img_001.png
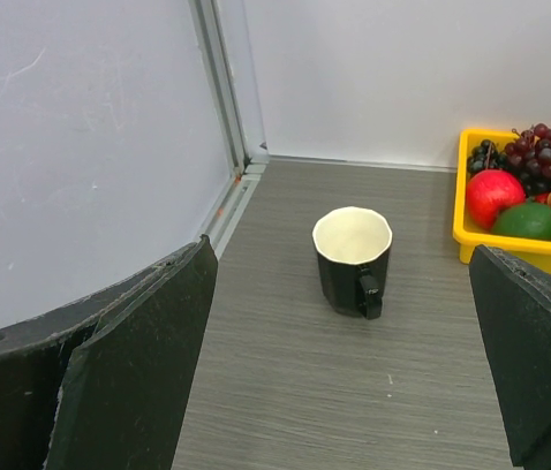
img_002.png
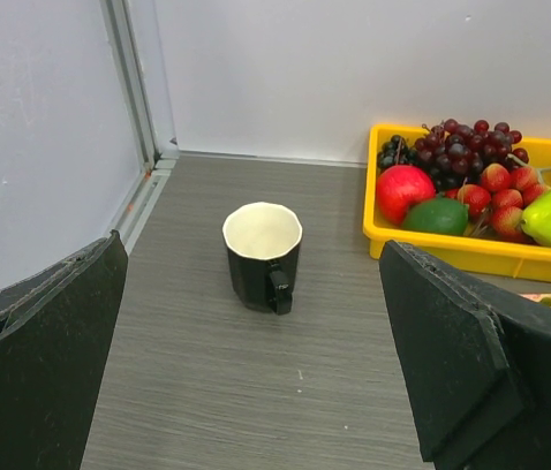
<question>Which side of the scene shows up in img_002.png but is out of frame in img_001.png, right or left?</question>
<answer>Right.</answer>
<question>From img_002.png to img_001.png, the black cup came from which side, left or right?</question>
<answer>Left.</answer>
